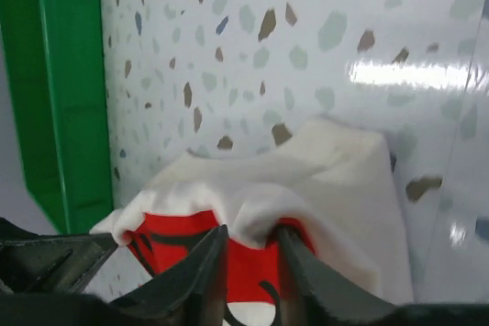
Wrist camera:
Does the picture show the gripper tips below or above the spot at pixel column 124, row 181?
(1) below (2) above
1
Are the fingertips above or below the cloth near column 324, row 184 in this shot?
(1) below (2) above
1
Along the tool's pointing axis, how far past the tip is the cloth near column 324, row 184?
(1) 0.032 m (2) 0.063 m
1
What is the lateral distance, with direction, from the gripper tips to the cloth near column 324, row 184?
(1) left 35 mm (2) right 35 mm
2
